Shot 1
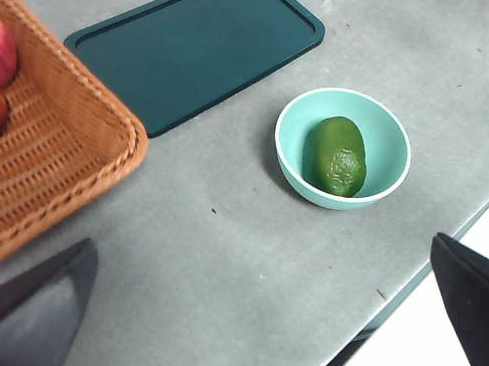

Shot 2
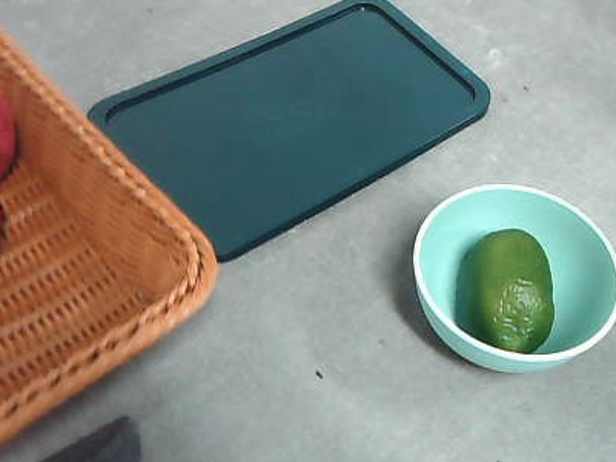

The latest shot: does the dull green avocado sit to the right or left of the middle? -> Right
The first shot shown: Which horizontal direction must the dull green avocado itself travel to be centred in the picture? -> Left
